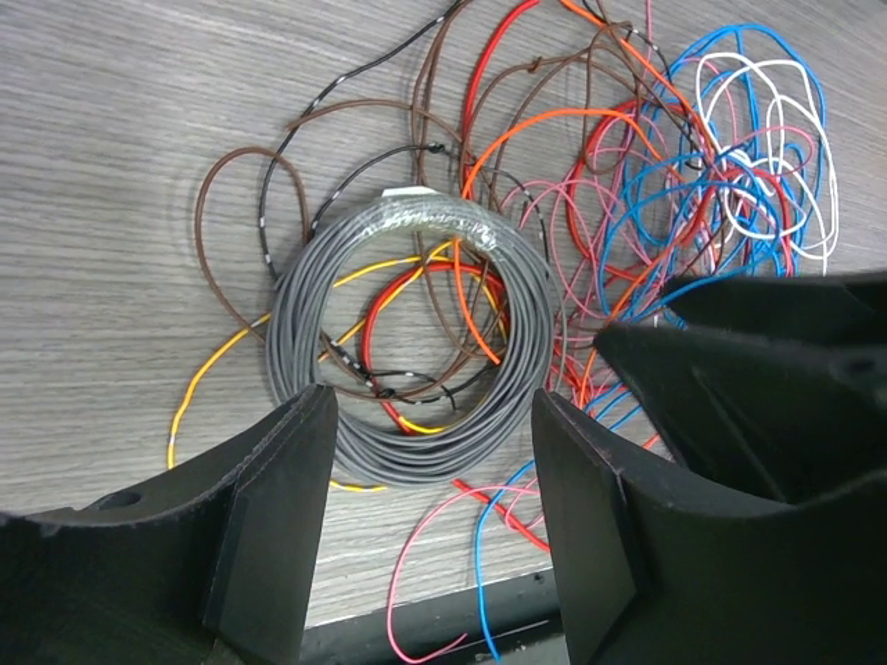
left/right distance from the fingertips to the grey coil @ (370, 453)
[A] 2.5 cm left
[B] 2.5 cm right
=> [A] 2.5 cm left
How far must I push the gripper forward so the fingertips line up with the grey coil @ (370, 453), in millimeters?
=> 18 mm.
